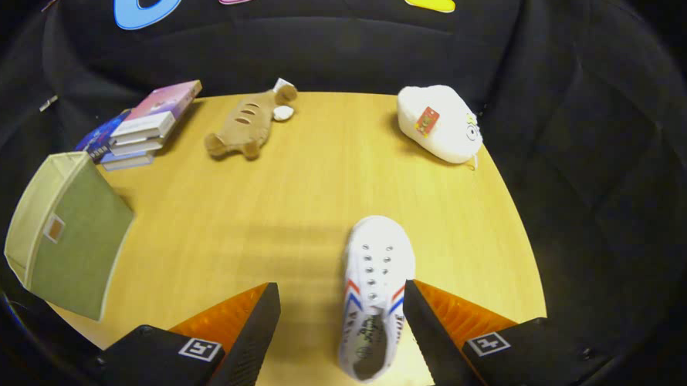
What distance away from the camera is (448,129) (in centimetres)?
38.9

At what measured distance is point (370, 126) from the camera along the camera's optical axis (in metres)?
0.536

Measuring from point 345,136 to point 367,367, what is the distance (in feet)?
1.506

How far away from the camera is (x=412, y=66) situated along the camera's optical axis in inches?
25.92

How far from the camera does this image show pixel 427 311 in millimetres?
107

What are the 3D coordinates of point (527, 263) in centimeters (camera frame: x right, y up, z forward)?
(28.3, -12.7, 30.2)

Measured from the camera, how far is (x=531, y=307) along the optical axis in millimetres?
251

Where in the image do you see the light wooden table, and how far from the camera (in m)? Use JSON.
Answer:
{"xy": [275, 222], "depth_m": 0.363}

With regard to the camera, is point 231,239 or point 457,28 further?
point 457,28

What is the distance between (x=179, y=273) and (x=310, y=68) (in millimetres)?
675

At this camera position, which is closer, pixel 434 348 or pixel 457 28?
pixel 434 348

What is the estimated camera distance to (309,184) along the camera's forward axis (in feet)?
1.364

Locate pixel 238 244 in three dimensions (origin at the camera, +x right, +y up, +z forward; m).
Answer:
(-0.149, -0.085, 0.333)

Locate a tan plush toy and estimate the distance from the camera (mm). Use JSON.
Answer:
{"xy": [249, 123], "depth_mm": 455}

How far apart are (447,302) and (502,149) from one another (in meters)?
0.865

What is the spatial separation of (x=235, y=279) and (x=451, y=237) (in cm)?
30.8

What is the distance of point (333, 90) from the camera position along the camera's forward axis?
2.362ft

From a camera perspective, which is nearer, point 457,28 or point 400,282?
point 400,282

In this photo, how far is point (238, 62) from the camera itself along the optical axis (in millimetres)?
618
